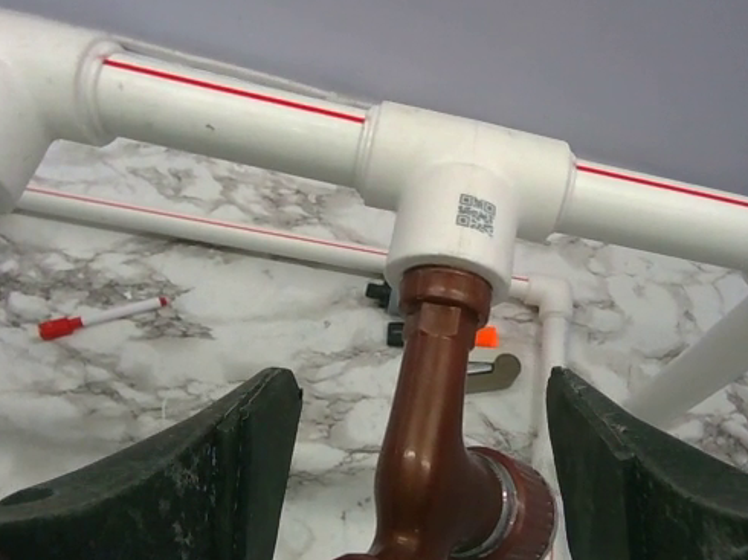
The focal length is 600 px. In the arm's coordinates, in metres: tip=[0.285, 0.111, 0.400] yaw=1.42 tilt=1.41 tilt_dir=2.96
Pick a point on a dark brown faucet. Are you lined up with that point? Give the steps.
Dark brown faucet: at (463, 507)
Spot straight below the gripper: (415, 396)
Offset right in the picture ≈ 0.014 m
Offset up in the picture ≈ -0.026 m
Picture right, in the arm's axes = (cos(yaw), sin(yaw)) = (cos(1.42), sin(1.42)) = (0.150, 0.989)
Picture up, in the arm's axes = (-sin(yaw), cos(yaw)) = (-0.989, 0.150)
Move = offset right · picture right + offset up · picture up = 0.014 · (0.150, 0.989) + (-0.026) · (-0.989, 0.150) = (0.028, 0.010) m
Goal = tip + move = (0.285, 0.111) + (0.028, 0.010) = (0.313, 0.121) m
Length of the move = √(0.028² + 0.010²) = 0.030 m
Lined up (within 0.02 m)? 0.030 ≥ 0.02, so no
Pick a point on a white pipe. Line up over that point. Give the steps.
White pipe: at (151, 101)
Spot straight below the gripper: (415, 396)
Offset right in the picture ≈ -0.080 m
Offset up in the picture ≈ 0.081 m
Picture right, in the arm's axes = (cos(yaw), sin(yaw)) = (cos(1.42), sin(1.42)) = (0.150, 0.989)
Picture up, in the arm's axes = (-sin(yaw), cos(yaw)) = (-0.989, 0.150)
Move = offset right · picture right + offset up · picture up = -0.080 · (0.150, 0.989) + 0.081 · (-0.989, 0.150) = (-0.092, -0.067) m
Goal = tip + move = (0.285, 0.111) + (-0.092, -0.067) = (0.193, 0.044) m
Length of the move = √((-0.092)² + (-0.067)²) = 0.114 m
Lined up already (within 0.02 m)? 0.114 ≥ 0.02, so no
